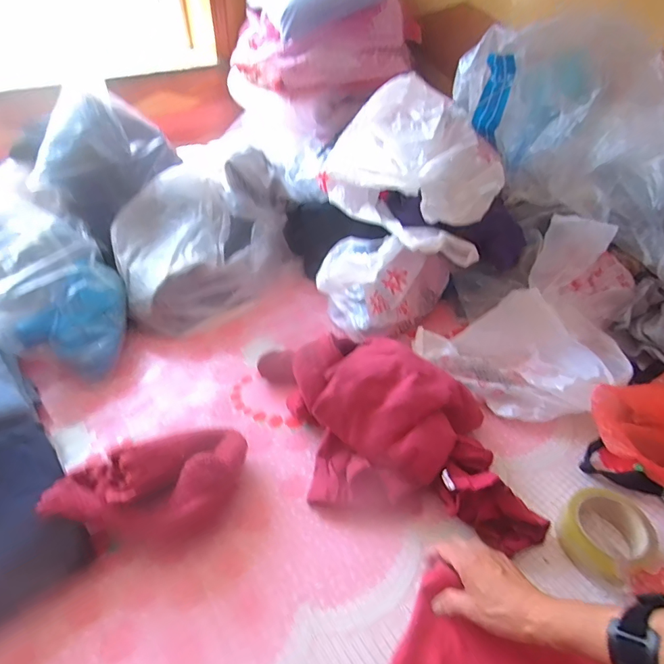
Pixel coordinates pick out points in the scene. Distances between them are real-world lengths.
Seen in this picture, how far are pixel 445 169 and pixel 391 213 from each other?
0.15 metres

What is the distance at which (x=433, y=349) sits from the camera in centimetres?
76.2

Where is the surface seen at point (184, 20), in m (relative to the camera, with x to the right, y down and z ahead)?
(-0.563, -1.192, 1.717)

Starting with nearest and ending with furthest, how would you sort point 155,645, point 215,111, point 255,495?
1. point 155,645
2. point 255,495
3. point 215,111

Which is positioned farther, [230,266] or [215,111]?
[215,111]

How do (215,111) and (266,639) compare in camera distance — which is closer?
(266,639)

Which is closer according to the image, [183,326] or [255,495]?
[255,495]

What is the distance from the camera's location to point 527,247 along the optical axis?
877 mm

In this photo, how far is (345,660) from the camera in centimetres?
47.6

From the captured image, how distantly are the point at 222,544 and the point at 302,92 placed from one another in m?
1.21

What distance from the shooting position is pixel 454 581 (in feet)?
1.62

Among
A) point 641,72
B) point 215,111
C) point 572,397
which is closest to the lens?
point 572,397

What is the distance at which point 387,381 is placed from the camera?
24.77 inches

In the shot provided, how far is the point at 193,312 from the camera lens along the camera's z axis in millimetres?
881

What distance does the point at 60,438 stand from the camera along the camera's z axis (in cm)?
71.2

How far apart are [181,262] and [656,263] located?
33.43 inches

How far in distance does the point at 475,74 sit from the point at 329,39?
601mm

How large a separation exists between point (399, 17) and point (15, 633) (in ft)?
4.88

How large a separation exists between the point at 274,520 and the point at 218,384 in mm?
272

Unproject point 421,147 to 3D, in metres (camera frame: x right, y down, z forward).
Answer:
(0.155, -0.319, 0.777)

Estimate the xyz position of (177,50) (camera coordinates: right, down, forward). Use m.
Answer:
(-0.602, -1.098, 1.748)

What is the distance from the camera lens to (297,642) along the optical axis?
488 mm

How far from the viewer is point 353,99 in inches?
55.17
